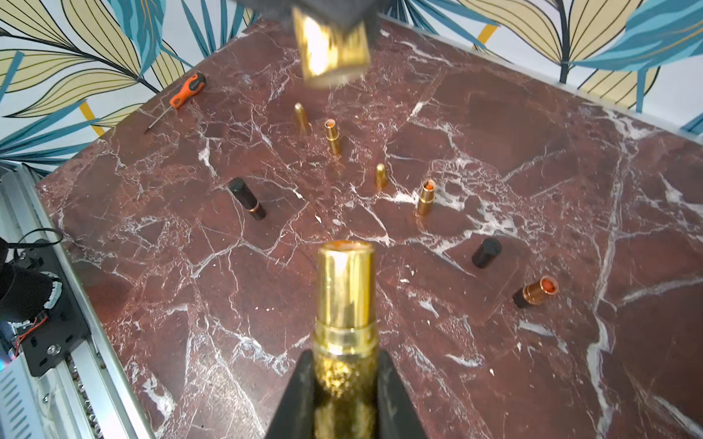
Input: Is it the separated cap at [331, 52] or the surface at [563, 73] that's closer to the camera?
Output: Looks like the separated cap at [331, 52].
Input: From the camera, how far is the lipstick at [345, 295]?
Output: Approximately 7.6 cm.
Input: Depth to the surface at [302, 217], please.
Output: About 41.7 cm.
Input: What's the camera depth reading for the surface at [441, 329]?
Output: Around 33.8 cm.
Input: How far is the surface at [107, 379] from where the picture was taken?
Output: 35.4 cm from the camera.
